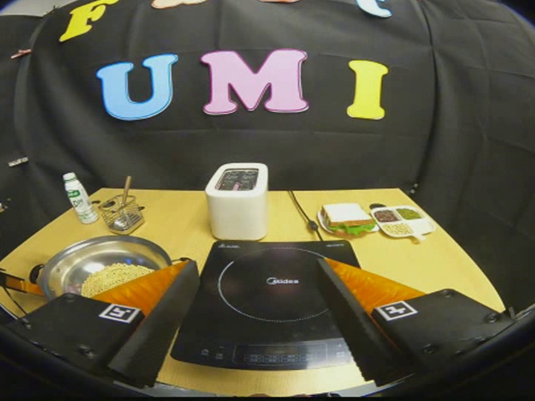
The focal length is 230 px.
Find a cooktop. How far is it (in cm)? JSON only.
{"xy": [259, 321], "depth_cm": 24.3}
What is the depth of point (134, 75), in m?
0.64
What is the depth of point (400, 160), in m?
0.75
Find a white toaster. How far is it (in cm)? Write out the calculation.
Location: (236, 189)
Edges: (207, 201), (267, 201)
Size in pixels = 267 - 207 = 60 px
Physical size ~ 11.6 cm
Distance = focal length * physical size / size in pixels = 230 * 11.6 / 60 = 44.5 cm
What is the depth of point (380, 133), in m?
0.70
